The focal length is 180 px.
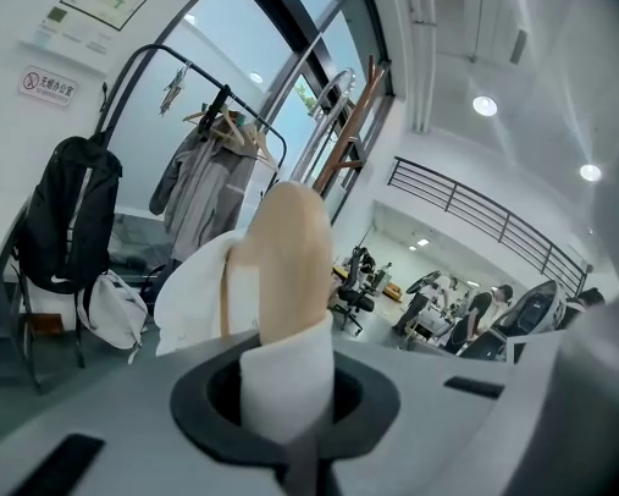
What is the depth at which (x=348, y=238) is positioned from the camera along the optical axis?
4.31m

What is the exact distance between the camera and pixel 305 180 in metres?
2.16

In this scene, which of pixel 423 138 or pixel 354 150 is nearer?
pixel 354 150

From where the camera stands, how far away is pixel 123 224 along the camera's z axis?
2.957 feet

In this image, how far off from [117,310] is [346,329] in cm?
275.9

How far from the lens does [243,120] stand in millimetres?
717

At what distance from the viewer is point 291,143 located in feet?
5.59

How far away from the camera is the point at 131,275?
104.0 cm

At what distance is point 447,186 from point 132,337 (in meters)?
5.82

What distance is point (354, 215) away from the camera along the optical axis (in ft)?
12.37

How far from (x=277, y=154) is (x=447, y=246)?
5.02 meters

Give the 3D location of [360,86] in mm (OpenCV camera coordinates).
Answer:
(859, -2389, 2222)

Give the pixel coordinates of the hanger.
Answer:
(292, 252)

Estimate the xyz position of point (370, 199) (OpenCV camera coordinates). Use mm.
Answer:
(1451, -1118, 4253)

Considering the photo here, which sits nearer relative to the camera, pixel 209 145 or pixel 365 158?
pixel 209 145

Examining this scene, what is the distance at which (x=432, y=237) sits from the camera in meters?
4.66

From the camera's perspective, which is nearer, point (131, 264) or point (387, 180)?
point (131, 264)

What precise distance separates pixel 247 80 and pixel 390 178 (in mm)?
4402
